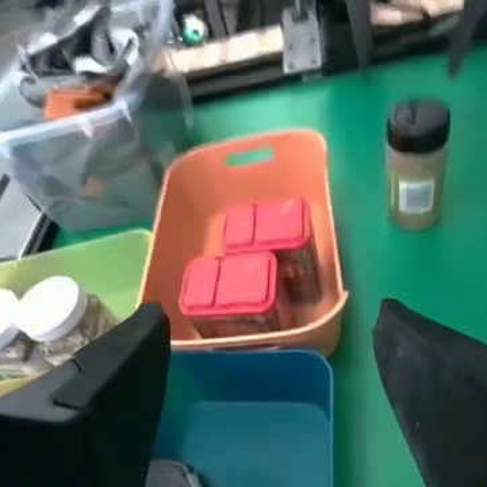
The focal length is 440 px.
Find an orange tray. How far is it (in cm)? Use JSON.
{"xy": [213, 183], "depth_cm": 44.9}
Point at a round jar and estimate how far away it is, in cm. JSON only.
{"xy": [420, 119], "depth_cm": 31.6}
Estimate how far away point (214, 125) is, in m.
0.59
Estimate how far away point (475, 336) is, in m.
0.31
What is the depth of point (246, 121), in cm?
57.6
